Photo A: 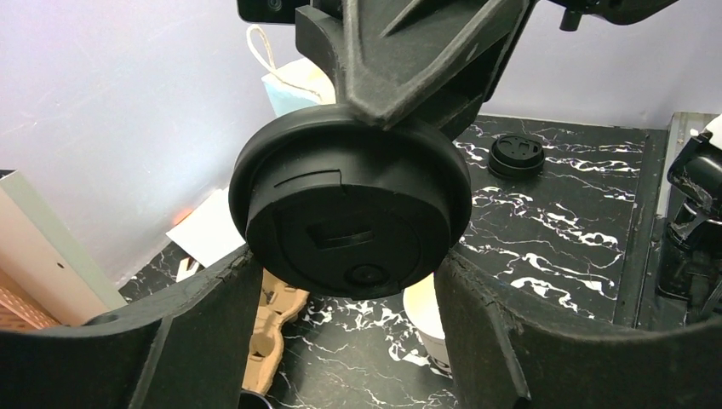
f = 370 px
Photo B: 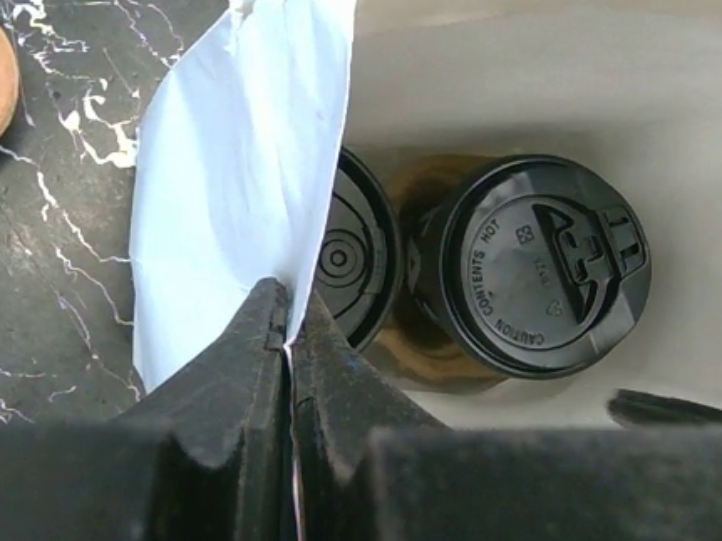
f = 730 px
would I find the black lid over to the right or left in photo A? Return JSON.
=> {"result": "right"}
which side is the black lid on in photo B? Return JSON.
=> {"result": "right"}
